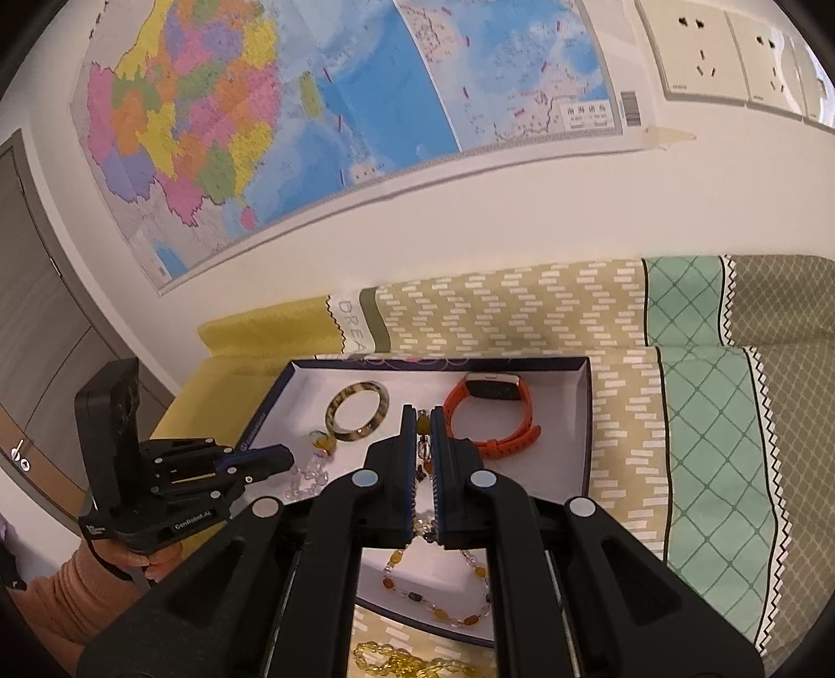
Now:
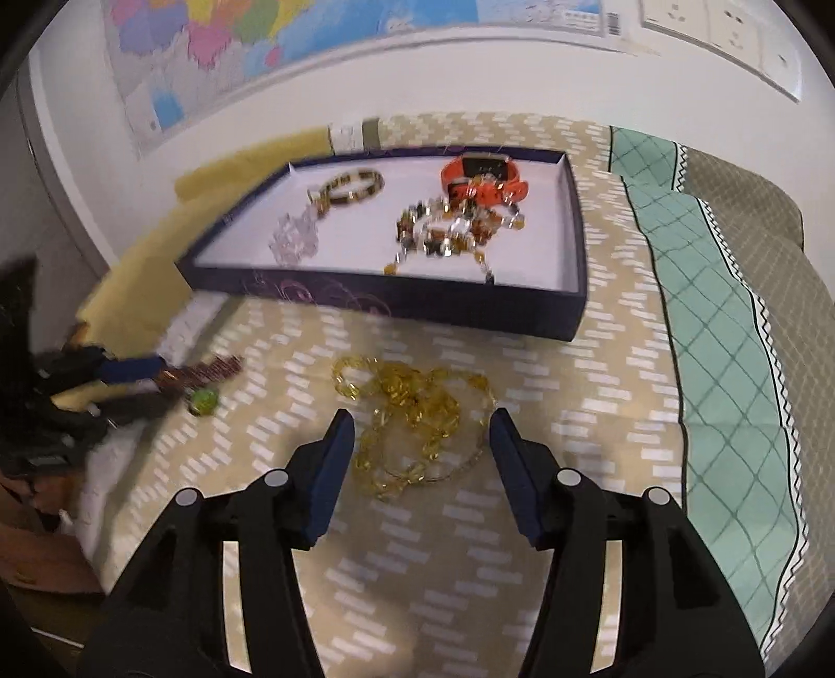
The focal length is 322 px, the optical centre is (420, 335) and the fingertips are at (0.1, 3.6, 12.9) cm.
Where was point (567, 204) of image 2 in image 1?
[583, 446]
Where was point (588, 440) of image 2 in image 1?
out of view
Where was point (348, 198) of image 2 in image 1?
[352, 436]
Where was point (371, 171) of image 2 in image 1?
[374, 384]
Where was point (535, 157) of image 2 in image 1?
[551, 367]
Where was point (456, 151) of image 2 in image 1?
[459, 366]
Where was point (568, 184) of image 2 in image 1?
[587, 409]
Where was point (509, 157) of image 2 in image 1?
[519, 377]
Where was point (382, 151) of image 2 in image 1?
[381, 358]
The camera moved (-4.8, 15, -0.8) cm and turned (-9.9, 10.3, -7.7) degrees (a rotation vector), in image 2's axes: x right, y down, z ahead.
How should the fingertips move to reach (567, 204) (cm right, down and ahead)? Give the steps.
In image 1: (583, 446)
Lens distortion: too large to triangulate
Depth ≈ 20.2 cm
Right of the camera ≈ 10.7 cm
Down from the camera ≈ -9.5 cm
From the fingertips = (right, down, depth) - fingertips = (10.7, -9.5, 20.2) - (0.1, 3.6, 12.9) = (10.6, -13.1, 7.3) cm
Would closing now pinch that exact spot? no
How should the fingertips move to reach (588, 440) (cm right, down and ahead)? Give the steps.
In image 1: out of view, so can't triangulate
Depth ≈ 11.3 cm
Right of the camera ≈ 6.8 cm
Down from the camera ≈ 4.3 cm
From the fingertips = (right, down, depth) - fingertips = (6.8, 4.3, 11.3) - (0.1, 3.6, 12.9) = (6.7, 0.7, -1.6) cm
Would closing now pinch that exact spot? no
